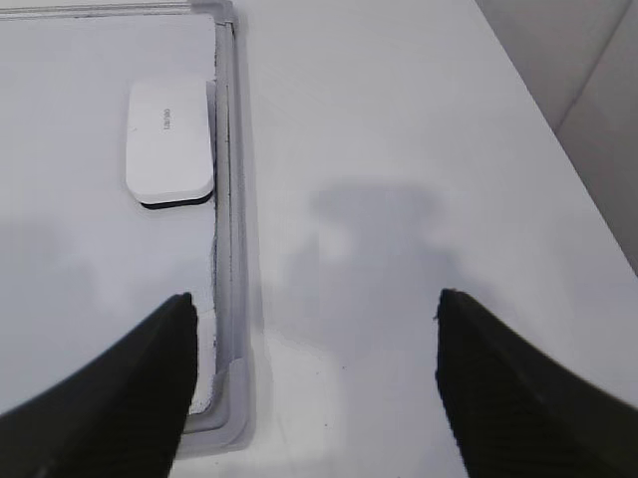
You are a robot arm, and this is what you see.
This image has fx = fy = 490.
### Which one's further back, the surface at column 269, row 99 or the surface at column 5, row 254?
the surface at column 269, row 99

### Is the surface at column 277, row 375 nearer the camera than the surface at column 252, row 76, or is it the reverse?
the surface at column 277, row 375

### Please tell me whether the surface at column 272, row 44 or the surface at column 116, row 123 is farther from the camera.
the surface at column 272, row 44

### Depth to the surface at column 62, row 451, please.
6 centimetres

